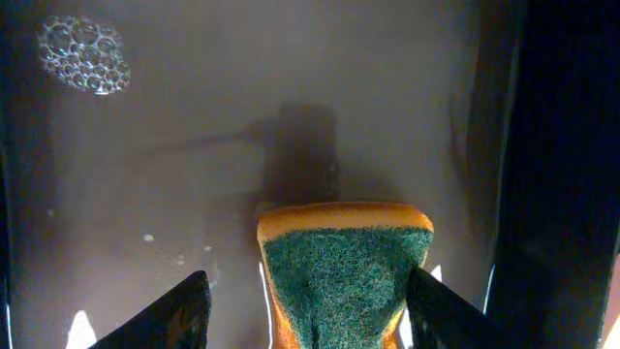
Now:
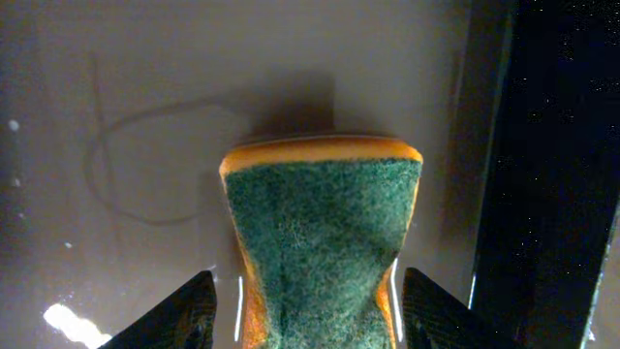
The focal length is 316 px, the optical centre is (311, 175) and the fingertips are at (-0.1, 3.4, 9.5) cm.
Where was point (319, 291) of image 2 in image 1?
[342, 345]
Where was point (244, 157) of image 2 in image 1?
[278, 223]
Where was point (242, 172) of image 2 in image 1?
[278, 240]
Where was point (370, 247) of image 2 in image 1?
[388, 307]
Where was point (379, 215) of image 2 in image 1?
[396, 279]
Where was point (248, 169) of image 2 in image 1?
[283, 237]
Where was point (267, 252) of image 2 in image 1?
[301, 307]
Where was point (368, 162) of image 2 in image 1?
[388, 232]
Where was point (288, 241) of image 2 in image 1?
[316, 298]
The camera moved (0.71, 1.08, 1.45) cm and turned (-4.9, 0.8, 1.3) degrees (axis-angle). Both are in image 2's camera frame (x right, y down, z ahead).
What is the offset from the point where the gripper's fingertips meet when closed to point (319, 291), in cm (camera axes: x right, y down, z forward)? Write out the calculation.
In image 1: (342, 345)
Lens distortion: small
Without the rotation = (342, 345) rotated by (4.9, -0.8, -1.3) degrees = (340, 311)
Disparity in x = 340 - 319 = 21 px
Pixels from centre = 340 - 311 = 29 px
Depth = (focal length · move right - pixels from centre · move ahead) / disparity = (316 · 0.71 - 29 · 1.45) / 21 = (224.36 - 42.05) / 21 = 182.31 / 21 = 8.7 cm
Right of the camera = (x - centre x) · depth / focal length = (319 - 311) · 8.7 / 316 = 0.2 cm
Down from the camera = (y - centre y) · depth / focal length = (291 - 175) · 8.7 / 316 = 3.2 cm
Offset = (right, down, depth) - fingertips = (0.2, 3.2, 8.7) - (-0.1, 3.4, 9.5) = (0.3, -0.2, -0.8) cm
Between the fingers? yes
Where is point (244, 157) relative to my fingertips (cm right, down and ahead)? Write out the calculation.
In image 1: (278, 223)
Lens distortion: small
Without the rotation = (278, 223) rotated by (4.9, -0.8, -1.3) degrees = (275, 196)
Disparity in y = 196 - 157 = 39 px
Pixels from centre = 196 - 175 = 21 px
Depth = (focal length · move down - pixels from centre · move ahead) / disparity = (316 · 1.08 - 21 · 1.45) / 39 = (341.28 - 30.45) / 39 = 310.83 / 39 = 8.0 cm
Right of the camera = (x - centre x) · depth / focal length = (244 - 311) · 8.0 / 316 = -1.7 cm
Down from the camera = (y - centre y) · depth / focal length = (157 - 175) · 8.0 / 316 = -0.5 cm
Offset = (right, down, depth) - fingertips = (-1.7, -0.5, 8.0) - (-0.1, 3.4, 9.5) = (-1.6, -3.9, -1.5) cm
Between the fingers? no
